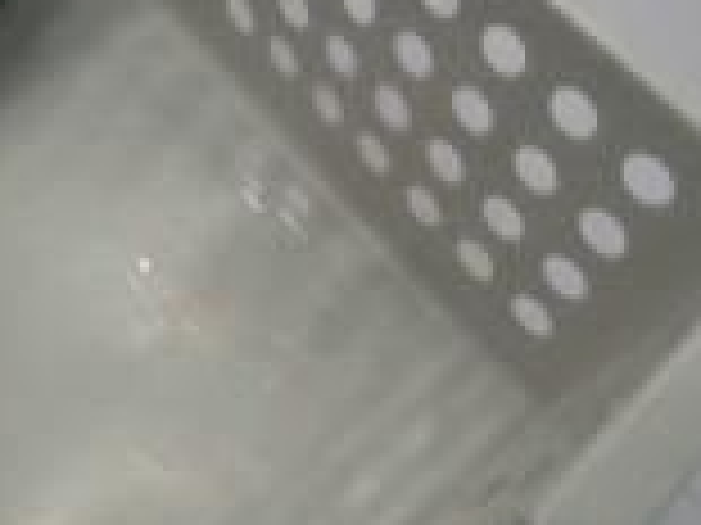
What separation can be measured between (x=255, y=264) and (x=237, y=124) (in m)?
0.036

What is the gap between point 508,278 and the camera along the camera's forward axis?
0.622 feet

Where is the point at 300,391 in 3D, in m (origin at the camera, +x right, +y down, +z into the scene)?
(-0.011, 0.026, 0.200)

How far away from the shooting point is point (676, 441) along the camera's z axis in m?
0.118

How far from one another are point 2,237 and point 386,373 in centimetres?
8.6

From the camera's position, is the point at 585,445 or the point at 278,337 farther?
the point at 278,337

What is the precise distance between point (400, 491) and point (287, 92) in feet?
0.286

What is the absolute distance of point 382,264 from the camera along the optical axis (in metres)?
0.216

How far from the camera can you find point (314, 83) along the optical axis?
0.205 meters

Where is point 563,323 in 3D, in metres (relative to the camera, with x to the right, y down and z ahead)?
(0.038, 0.011, 0.186)

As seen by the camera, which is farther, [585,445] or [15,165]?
[15,165]

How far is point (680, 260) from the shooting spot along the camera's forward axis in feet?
0.508

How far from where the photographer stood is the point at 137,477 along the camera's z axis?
187 mm

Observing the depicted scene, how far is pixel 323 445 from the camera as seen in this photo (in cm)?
19.6

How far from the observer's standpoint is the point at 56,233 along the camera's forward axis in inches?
8.12

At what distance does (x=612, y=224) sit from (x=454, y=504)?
6.1cm

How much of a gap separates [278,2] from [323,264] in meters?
0.057

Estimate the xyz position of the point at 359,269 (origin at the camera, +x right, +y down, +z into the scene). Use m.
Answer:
(0.001, 0.001, 0.214)

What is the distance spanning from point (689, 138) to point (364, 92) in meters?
0.071

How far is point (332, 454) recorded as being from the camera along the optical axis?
0.195 meters
